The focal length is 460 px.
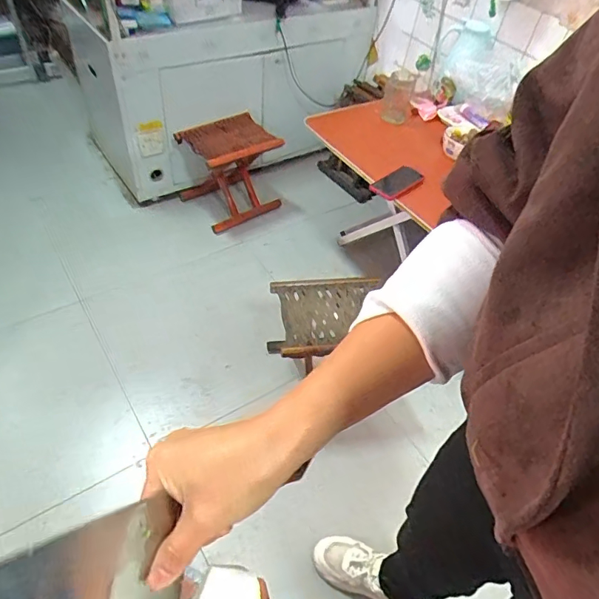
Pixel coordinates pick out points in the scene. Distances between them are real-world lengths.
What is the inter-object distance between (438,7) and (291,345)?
4.566 ft

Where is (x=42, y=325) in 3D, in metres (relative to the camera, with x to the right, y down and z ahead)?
(-0.781, 0.077, 1.407)

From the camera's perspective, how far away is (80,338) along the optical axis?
55.45 inches

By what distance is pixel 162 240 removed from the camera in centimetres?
159.9

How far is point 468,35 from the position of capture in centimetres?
149.1

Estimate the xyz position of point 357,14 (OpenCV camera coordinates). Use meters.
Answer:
(0.225, -1.107, 1.798)

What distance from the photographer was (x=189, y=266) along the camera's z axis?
155.3 centimetres

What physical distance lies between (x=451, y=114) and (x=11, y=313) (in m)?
1.528

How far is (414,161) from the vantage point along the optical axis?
1.527 m

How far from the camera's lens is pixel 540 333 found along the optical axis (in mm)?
187

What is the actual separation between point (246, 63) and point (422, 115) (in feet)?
2.155

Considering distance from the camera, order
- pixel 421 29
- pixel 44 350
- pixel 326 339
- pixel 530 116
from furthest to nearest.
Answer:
1. pixel 421 29
2. pixel 44 350
3. pixel 326 339
4. pixel 530 116

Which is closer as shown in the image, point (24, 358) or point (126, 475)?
point (126, 475)

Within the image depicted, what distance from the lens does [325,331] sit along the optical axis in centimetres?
110.5

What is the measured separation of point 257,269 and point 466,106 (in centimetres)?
87.3

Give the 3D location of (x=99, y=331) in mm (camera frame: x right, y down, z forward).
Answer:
(-601, 97, 1390)

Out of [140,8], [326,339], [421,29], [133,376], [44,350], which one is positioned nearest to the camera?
[326,339]

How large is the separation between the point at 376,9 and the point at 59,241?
1.481 m

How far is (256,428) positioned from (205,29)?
1.590m

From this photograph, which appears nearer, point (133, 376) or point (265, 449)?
point (265, 449)

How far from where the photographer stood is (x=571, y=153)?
187mm

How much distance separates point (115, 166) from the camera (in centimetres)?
190.0
